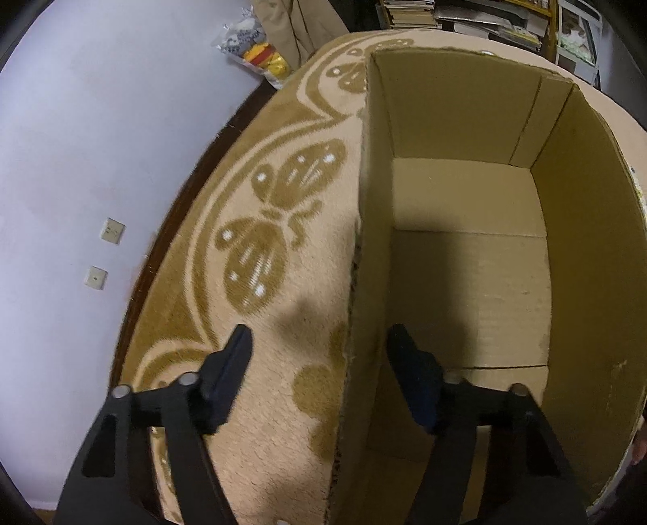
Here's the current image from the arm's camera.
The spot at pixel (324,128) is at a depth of 25.9 centimetres.
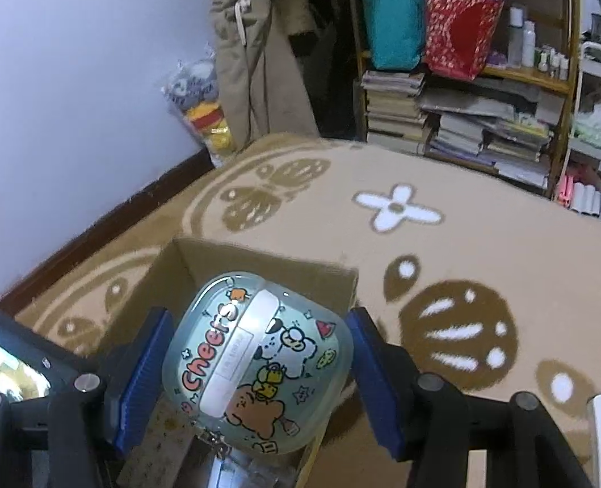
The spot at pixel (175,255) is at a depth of 25.3 centimetres.
